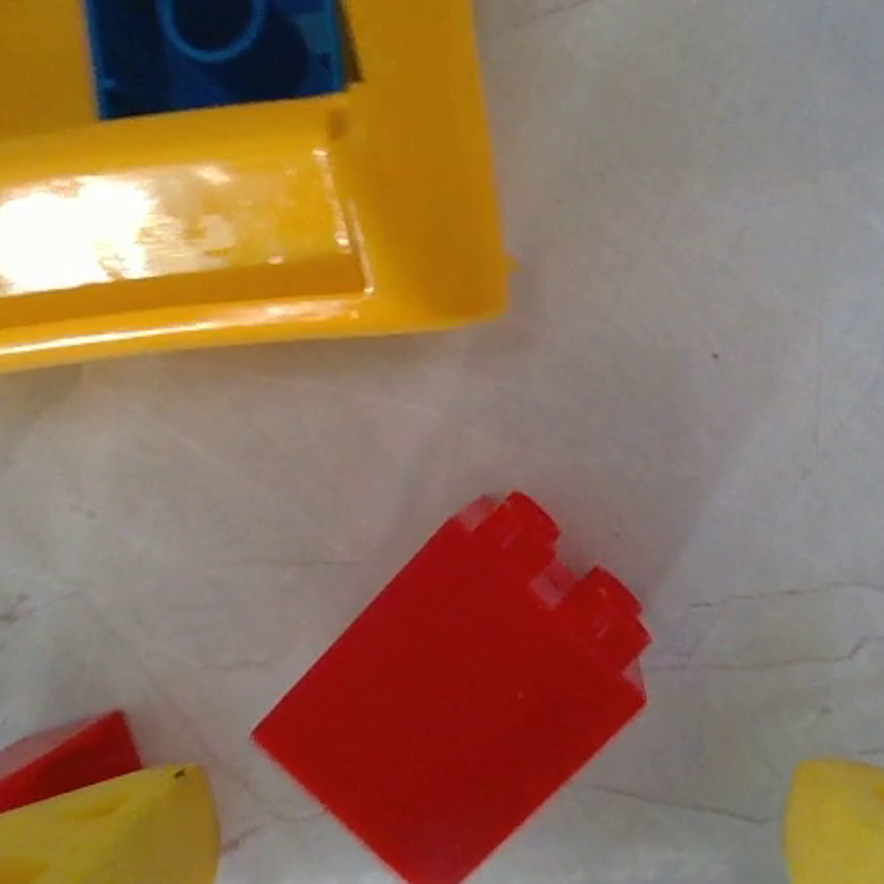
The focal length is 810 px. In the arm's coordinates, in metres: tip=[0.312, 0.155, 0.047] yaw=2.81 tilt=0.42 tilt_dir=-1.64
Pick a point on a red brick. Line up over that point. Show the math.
Red brick: pixel (453, 692)
Where the gripper would land: (500, 790)
Error right in the image ≈ -0.005 m
Error up in the image ≈ 0.011 m
Image right, in the arm's axes = (cos(yaw), sin(yaw)) = (cos(2.81), sin(2.81)) = (-0.946, 0.326)
Image up, in the arm's axes = (-sin(yaw), cos(yaw)) = (-0.326, -0.946)
Move = error right × image right + error up × image up = -0.005 × (-0.946, 0.326) + 0.011 × (-0.326, -0.946) = (0.001, -0.012) m
Target = tip + move = (0.312, 0.155) + (0.001, -0.012) = (0.313, 0.143) m
Distance to move = √(0.001² + (-0.012)²) = 0.012 m
Lined up already (within 0.02 m)? 0.012 < 0.02, so yes
